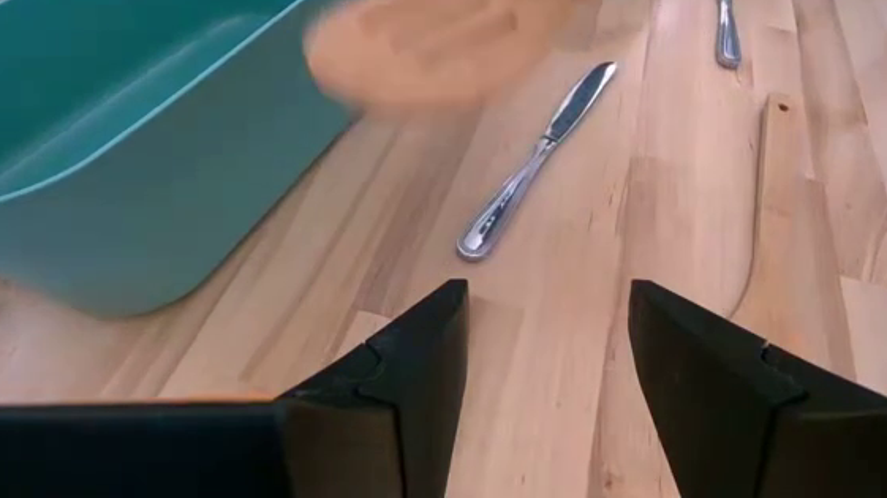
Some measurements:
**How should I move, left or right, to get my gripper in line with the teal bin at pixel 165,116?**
left

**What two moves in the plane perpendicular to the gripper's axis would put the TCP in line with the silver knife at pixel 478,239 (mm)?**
left by 26 mm / down by 57 mm

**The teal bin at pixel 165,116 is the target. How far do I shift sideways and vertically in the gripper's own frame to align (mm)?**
left by 134 mm / up by 27 mm

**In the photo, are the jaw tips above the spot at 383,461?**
yes

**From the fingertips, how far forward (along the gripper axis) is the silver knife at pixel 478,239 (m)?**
0.179 m

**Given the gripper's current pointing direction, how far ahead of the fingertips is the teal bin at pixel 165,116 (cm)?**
8.9 cm

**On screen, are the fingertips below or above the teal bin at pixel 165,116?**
below

